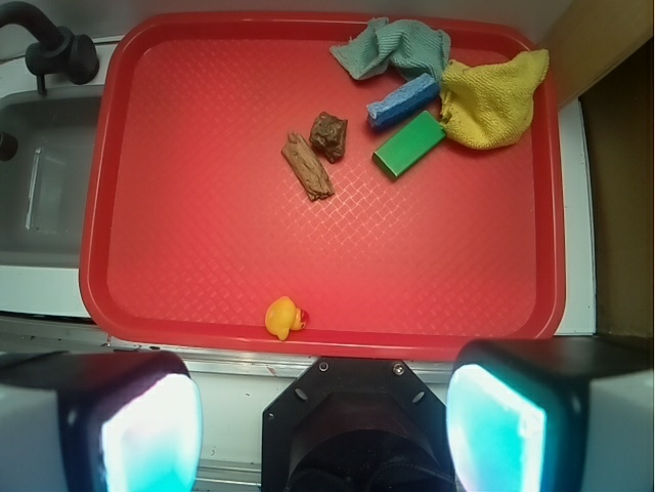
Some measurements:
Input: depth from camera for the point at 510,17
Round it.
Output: 30 cm
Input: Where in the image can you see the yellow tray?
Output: not in the image
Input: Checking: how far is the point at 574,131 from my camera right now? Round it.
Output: 31 cm
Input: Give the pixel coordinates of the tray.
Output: 205,205
